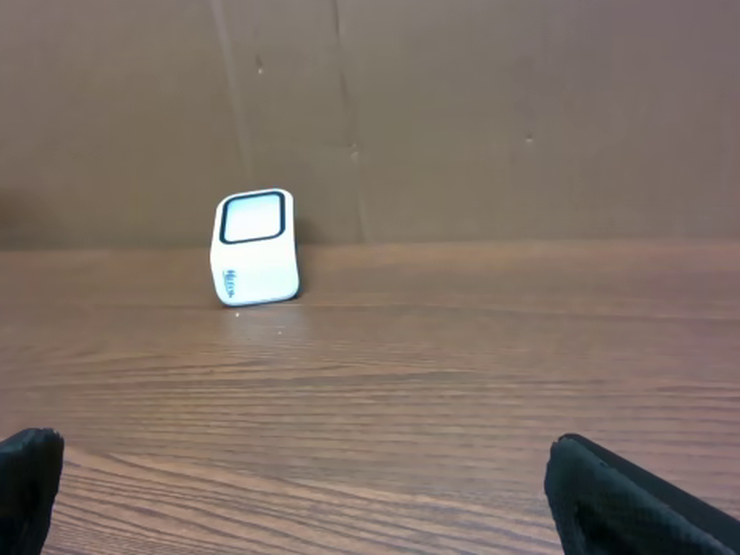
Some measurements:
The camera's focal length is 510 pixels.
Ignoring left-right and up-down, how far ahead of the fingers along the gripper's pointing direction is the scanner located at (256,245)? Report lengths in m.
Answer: 0.416 m
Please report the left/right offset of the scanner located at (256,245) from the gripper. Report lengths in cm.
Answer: 5.4 cm to the left
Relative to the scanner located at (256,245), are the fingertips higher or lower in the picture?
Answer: lower
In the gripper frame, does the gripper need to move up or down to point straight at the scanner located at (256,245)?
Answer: down
